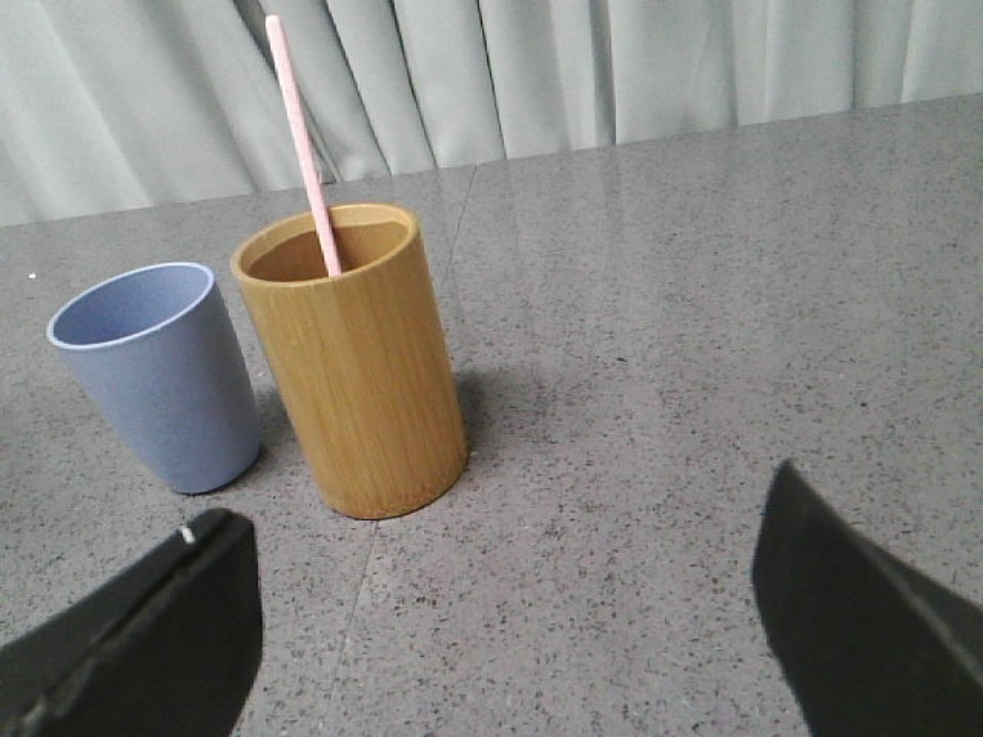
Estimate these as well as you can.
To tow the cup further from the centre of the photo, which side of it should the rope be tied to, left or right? Left.
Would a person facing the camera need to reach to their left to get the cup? No.
